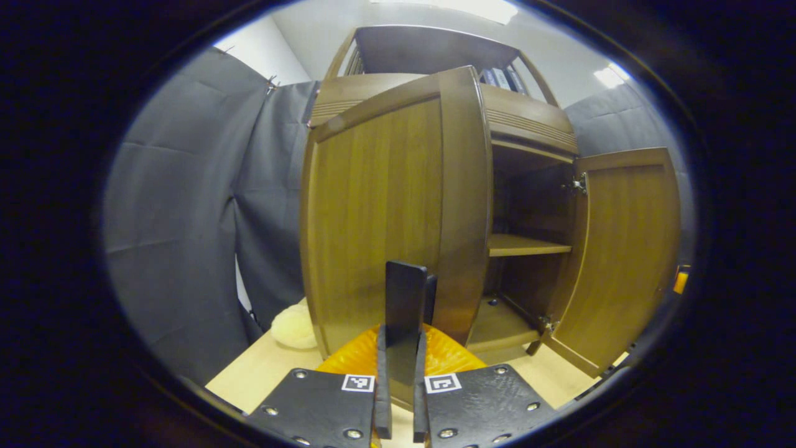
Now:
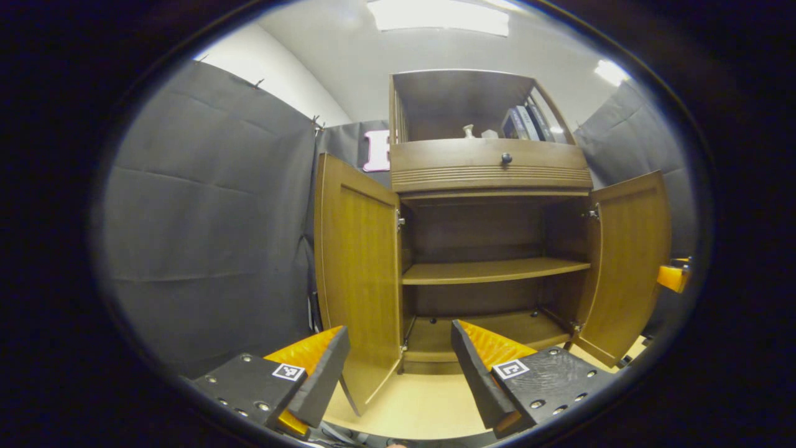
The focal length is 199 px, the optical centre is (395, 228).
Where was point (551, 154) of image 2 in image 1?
[534, 109]
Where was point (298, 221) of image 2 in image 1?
[230, 182]
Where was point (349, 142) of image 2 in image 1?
[299, 99]
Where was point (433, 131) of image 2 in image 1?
hidden
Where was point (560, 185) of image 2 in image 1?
[544, 143]
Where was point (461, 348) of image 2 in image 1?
on the gripper
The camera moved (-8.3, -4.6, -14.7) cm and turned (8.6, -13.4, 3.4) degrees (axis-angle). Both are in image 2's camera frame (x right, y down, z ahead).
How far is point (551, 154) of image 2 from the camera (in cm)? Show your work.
Match in image 1: (534, 109)
Lens distortion: too large to triangulate
Estimated depth ≈ 39.5 cm
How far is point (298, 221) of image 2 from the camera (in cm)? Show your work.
Match in image 1: (230, 182)
Lens distortion: too large to triangulate
Estimated depth ≈ 107.1 cm
